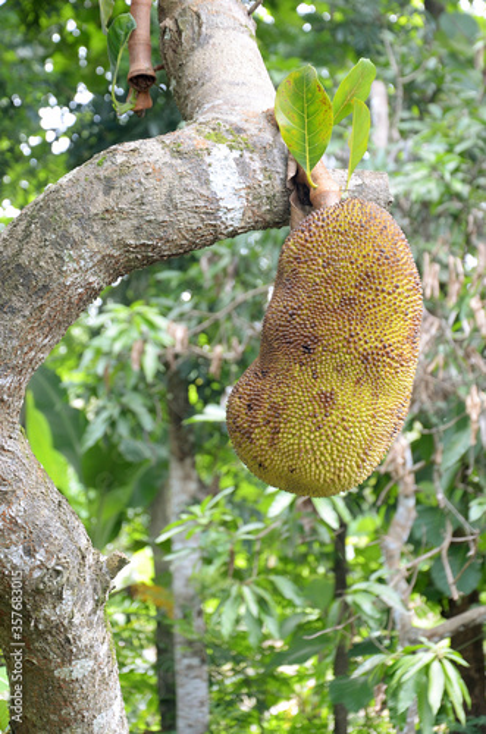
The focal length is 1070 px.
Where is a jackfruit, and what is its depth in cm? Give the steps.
Pixel: (332, 354)
Endpoints: (294, 492), (370, 204)
Size in pixels = sqrt((370 - 294)^2 + (492 - 204)^2) = 298 px
Actual size: about 33.1 cm
Distance = focal length * actual size / size in pixels = 1070 * 33.1 / 298 = 118.8 cm
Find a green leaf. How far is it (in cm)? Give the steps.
Pixel: (304, 118)
Endpoints: (300, 69), (312, 185)
Size in pixels = sqrt((312 - 300)^2 + (185 - 69)^2) = 117 px
Actual size: about 12.6 cm
Distance = focal length * actual size / size in pixels = 1070 * 12.6 / 117 = 115.2 cm
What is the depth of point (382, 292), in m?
1.169
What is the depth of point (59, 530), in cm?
106.8
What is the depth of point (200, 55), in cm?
129.1
